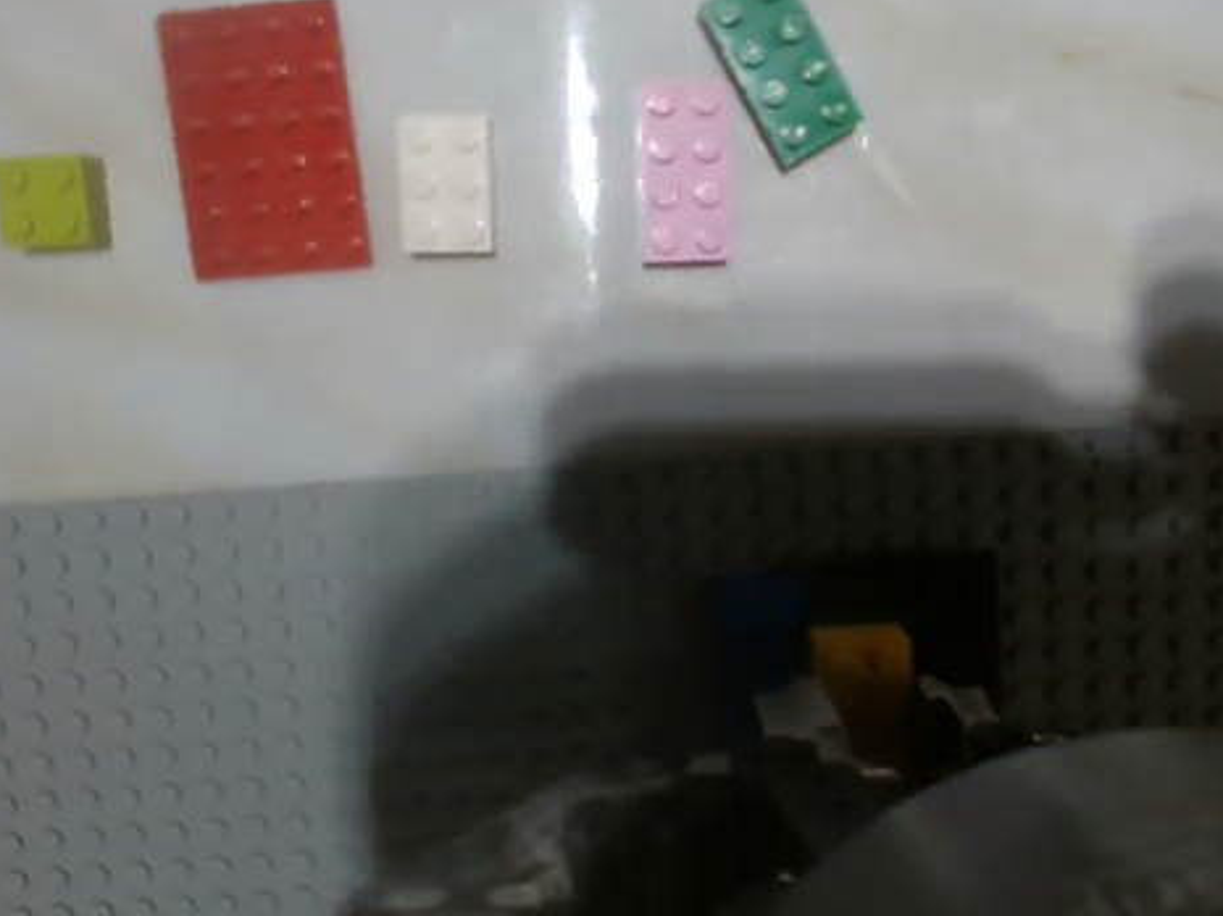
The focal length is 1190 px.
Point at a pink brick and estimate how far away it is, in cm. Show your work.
Location: (685, 103)
Edges: (685, 80), (685, 264)
Apparent size = 264 - 80 = 184 px
Actual size ≈ 3.3 cm
Distance from the camera = focal length · actual size / apparent size = 1190 · 3.3 / 184 = 21.3 cm
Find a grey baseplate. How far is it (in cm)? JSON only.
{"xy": [164, 704], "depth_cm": 23.0}
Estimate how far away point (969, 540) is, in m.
0.23
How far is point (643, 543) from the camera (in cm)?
22.9
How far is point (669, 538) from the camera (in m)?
0.23
